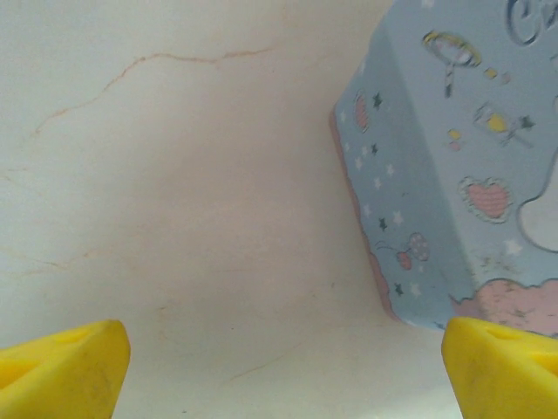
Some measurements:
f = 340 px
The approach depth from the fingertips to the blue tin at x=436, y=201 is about 1.3 inches.
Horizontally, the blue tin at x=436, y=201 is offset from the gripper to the right.
